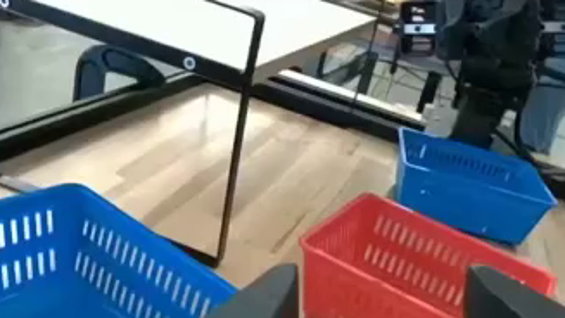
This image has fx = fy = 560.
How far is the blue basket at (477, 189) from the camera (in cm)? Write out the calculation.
True size ~ 14.6 cm
Edge pixels: (398, 170), (546, 210)
Size in the image = sqrt((546 - 398)**2 + (210 - 170)**2) = 153 px
Distance = focal length * true size / size in the image = 560 * 14.6 / 153 = 53.4 cm
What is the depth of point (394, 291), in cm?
33.0
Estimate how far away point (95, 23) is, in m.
0.335
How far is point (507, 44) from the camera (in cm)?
56.9
